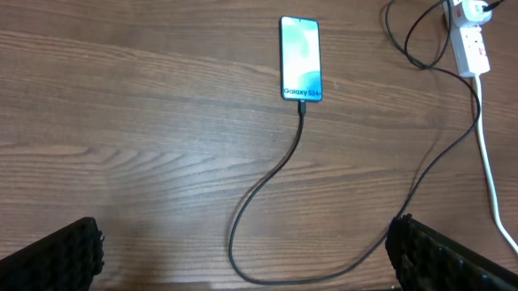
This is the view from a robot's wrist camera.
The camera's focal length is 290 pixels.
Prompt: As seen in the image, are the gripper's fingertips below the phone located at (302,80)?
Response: yes

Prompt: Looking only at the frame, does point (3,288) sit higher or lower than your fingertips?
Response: lower

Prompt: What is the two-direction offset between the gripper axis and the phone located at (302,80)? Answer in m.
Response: 0.111 m right, 0.068 m down

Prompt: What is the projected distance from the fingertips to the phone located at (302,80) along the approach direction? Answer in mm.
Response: 425 mm

